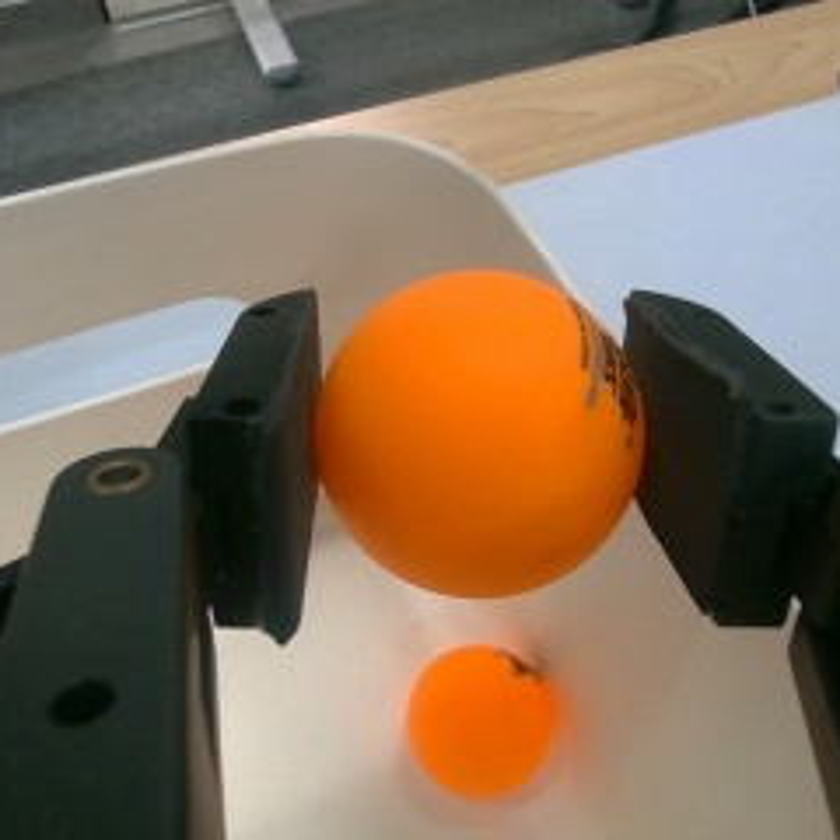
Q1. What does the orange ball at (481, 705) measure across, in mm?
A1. About 41mm.

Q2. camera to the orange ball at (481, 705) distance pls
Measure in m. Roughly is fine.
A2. Approximately 0.21m.

